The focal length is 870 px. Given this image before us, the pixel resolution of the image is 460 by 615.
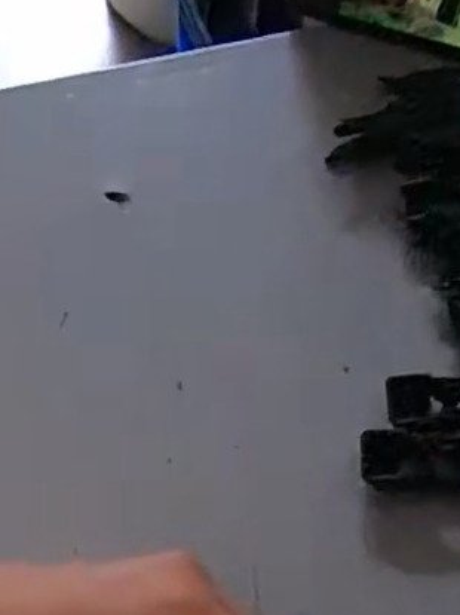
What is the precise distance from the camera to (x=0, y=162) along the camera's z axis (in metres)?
0.37

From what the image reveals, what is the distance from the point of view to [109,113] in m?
0.38

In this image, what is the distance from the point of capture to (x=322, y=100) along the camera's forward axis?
1.224ft

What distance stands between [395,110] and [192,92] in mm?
87

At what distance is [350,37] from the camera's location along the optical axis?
0.40 m

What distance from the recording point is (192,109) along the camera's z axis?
1.245ft

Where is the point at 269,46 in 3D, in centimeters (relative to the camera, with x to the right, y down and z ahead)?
(1.7, -11.5, 39.3)

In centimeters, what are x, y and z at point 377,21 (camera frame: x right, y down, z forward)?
(6.8, -13.0, 40.9)

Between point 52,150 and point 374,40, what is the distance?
0.501ft

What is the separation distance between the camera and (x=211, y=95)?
380mm

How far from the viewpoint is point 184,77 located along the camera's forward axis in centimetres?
38.8

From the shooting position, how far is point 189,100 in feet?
1.25

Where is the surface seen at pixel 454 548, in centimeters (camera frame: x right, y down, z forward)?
(7.4, 7.9, 28.4)

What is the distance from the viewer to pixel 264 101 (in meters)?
0.37
